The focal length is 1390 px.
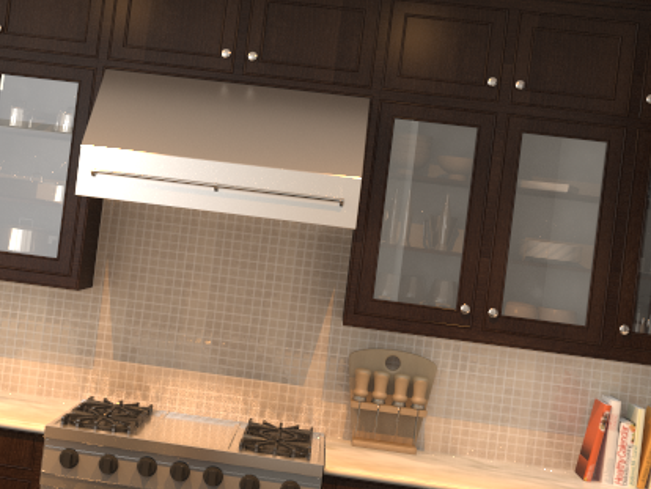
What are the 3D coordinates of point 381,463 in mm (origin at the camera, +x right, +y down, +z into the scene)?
(180, 726, 4714)

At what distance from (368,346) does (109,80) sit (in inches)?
53.2

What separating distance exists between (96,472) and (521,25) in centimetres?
207

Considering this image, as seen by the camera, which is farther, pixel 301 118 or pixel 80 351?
pixel 80 351

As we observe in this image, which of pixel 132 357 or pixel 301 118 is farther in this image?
pixel 132 357

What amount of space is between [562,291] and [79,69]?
1831mm

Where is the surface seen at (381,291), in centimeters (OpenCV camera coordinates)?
(19, 16, 484)

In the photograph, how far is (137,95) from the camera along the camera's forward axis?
4.74 m

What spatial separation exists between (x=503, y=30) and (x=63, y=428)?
6.57ft

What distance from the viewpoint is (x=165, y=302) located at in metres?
5.13

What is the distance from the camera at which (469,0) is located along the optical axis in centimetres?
482

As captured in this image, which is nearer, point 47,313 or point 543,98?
point 543,98

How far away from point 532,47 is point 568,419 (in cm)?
134

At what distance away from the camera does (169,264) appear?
513cm

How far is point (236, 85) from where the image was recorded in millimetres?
4817

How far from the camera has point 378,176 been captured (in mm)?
4827

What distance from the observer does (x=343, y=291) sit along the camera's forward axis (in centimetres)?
513

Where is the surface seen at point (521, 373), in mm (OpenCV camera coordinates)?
(695, 460, 5136)

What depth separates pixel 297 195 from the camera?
14.8 feet

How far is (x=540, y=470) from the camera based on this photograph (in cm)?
503

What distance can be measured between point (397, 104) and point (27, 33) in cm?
133
